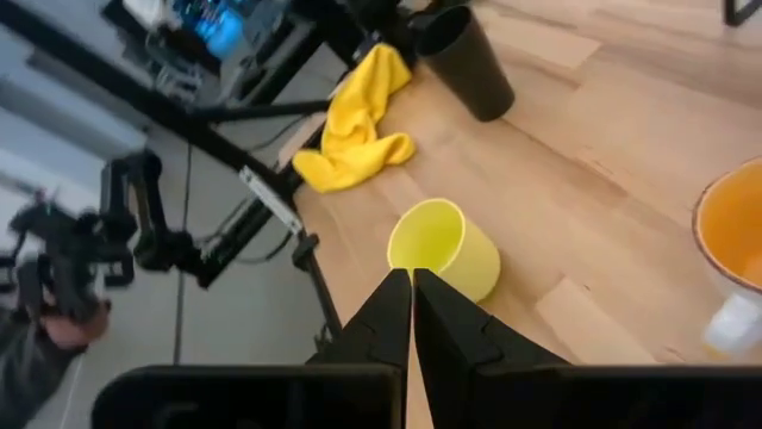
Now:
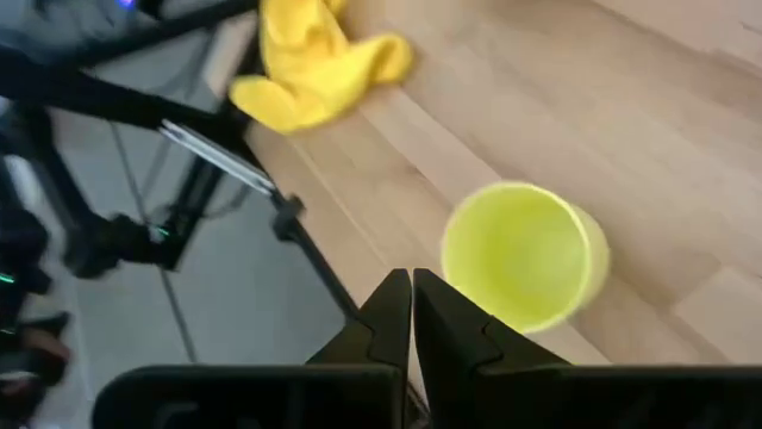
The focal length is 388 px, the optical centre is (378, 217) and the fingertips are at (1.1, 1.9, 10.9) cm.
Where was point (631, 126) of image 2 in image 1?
[529, 196]
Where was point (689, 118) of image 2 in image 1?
[559, 194]
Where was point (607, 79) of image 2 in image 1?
[521, 170]
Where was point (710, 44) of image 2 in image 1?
[572, 155]
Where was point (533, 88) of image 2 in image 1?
[481, 173]
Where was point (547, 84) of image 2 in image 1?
[488, 171]
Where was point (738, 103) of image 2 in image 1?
[584, 186]
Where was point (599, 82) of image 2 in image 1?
[516, 172]
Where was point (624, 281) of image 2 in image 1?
[507, 286]
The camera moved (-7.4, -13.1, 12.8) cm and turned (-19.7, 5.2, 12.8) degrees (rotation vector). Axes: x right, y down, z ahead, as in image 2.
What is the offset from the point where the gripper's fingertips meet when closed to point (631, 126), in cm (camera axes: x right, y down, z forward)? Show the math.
Same point in image 1: (529, 196)
Lens distortion: small
Without the rotation = (529, 196) rotated by (19.7, -5.2, -12.8) degrees = (478, 25)
Parallax in x = 478 - 631 = -153 px
Pixels from centre = 478 - 378 = 100 px
Depth = (focal length · move right - pixels from centre · move ahead) / parallax = (388 · (-7.4) - 100 · 12.8) / (-153) = (-2871.2 - 1280) / (-153) = -4151.2 / (-153) = 27.1 cm
Right of the camera ≈ 17.9 cm
Down from the camera ≈ -6.4 cm
From the fingertips = (right, down, depth) - fingertips = (17.9, -6.4, 27.1) - (1.1, 1.9, 10.9) = (16.8, -8.3, 16.2) cm
Between the fingers? no
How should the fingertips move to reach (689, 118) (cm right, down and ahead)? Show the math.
Same point in image 1: (559, 194)
Lens distortion: small
Without the rotation = (559, 194) rotated by (19.7, -5.2, -12.8) degrees = (508, 16)
Parallax in x = 508 - 689 = -181 px
Pixels from centre = 508 - 378 = 130 px
Depth = (focal length · move right - pixels from centre · move ahead) / parallax = (388 · (-7.4) - 130 · 12.8) / (-181) = (-2871.2 - 1664) / (-181) = -4535.2 / (-181) = 25.1 cm
Right of the camera ≈ 20.5 cm
Down from the camera ≈ -6.5 cm
From the fingertips = (right, down, depth) - fingertips = (20.5, -6.5, 25.1) - (1.1, 1.9, 10.9) = (19.4, -8.4, 14.2) cm
Between the fingers? no
